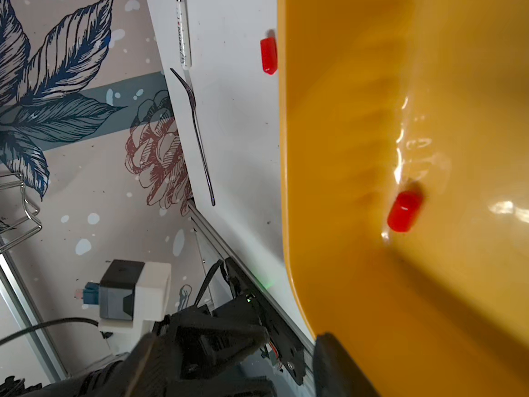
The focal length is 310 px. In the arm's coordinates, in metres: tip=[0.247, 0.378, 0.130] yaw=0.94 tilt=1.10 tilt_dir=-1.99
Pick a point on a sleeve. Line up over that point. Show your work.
Sleeve: pixel (406, 210)
Spot straight below the gripper: (465, 220)
Offset right in the picture: about -0.022 m
Offset up in the picture: about -0.010 m (measured in the arm's xy plane; from this camera angle, the point appears above the landing spot)
Picture right, in the arm's axes = (cos(yaw), sin(yaw)) = (cos(0.94), sin(0.94)) = (0.590, 0.808)
Picture up, in the arm's axes = (-sin(yaw), cos(yaw)) = (-0.808, 0.590)
Move = offset right * picture right + offset up * picture up = -0.022 * (0.590, 0.808) + (-0.010) * (-0.808, 0.590) = (-0.005, -0.024) m
New position = tip + move = (0.247, 0.378) + (-0.005, -0.024) = (0.242, 0.354) m
Distance to move = sqrt((-0.005)^2 + (-0.024)^2) = 0.025 m
Lined up before the move (within 0.02 m)? 0.025 >= 0.02, so no
